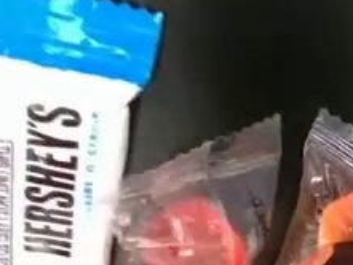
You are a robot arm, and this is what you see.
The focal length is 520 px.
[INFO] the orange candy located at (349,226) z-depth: 9.7 cm.
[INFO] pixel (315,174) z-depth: 10.2 cm.
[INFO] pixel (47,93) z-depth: 9.4 cm.
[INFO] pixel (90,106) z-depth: 9.4 cm.
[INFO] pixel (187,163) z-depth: 10.3 cm.
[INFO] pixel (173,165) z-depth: 10.4 cm.
